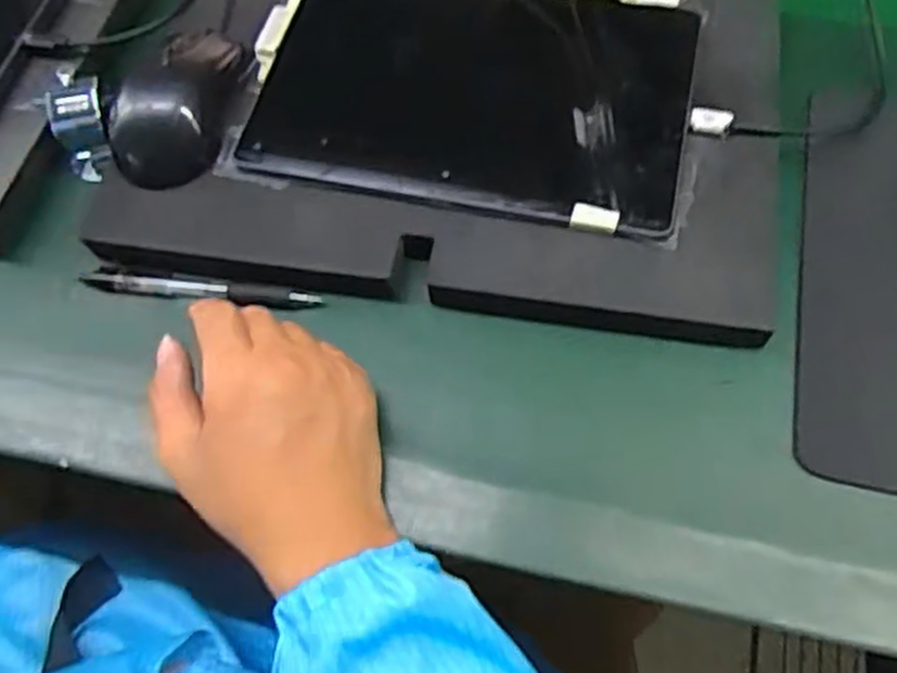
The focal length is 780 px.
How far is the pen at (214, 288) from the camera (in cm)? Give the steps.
Edges: (80, 275), (323, 304)
Actual size across the view ≈ 13.9 cm
Size in the image = √((323 − 80)² + (304 − 275)²) = 245 px
Depth = focal length × actual size / size in the image = 780 × 13.9 / 245 = 44.3 cm
